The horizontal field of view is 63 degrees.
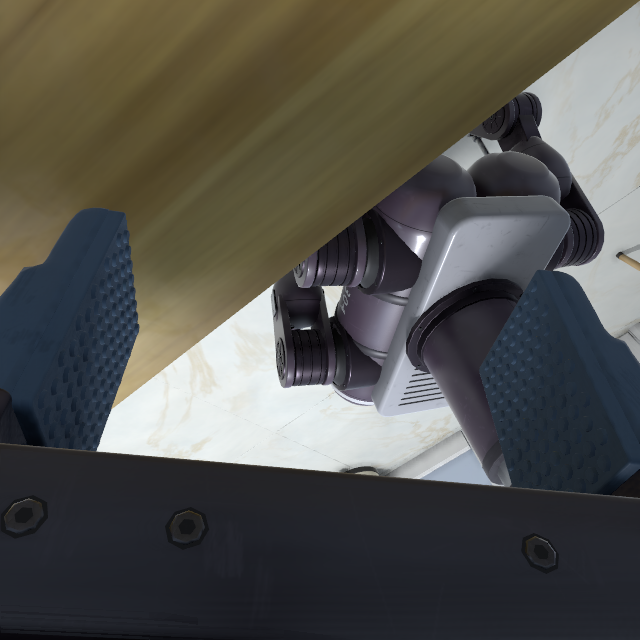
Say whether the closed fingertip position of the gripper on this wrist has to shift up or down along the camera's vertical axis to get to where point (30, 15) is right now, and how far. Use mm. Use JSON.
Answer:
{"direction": "up", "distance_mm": 132}

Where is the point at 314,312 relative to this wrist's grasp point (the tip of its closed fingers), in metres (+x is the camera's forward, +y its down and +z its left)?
(0.754, -0.008, 0.011)

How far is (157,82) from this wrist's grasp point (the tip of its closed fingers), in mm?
201

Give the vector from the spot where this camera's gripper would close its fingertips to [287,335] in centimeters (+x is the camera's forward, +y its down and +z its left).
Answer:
(70.8, 3.0, 5.4)

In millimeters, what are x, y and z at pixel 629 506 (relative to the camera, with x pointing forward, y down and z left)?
(71, 26, -43)

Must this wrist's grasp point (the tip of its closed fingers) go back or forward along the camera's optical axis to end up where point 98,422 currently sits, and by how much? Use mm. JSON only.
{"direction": "back", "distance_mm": 21}

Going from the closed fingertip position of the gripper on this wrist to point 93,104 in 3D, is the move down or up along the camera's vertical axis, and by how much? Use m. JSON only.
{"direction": "up", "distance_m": 0.106}

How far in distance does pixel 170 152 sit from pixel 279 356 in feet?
1.939

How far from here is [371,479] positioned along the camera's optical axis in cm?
6.8

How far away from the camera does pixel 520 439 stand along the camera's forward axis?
4.80 inches

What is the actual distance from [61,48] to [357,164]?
0.582 feet

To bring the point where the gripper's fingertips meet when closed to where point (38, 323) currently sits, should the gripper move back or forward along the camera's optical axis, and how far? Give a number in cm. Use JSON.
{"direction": "back", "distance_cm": 4.6}

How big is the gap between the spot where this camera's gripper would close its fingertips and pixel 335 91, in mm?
213

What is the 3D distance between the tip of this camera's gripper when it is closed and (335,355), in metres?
0.718

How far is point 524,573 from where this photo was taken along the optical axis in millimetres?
62

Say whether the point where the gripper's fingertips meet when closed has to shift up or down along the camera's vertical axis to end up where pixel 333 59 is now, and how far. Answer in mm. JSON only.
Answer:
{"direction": "up", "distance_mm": 140}

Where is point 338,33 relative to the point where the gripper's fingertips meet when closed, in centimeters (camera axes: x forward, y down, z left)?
(14.7, -14.9, -0.8)

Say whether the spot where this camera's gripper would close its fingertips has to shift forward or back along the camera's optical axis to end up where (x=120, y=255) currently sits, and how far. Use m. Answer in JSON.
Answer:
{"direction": "back", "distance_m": 0.020}

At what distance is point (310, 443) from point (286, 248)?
6.018ft

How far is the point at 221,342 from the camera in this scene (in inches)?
60.41
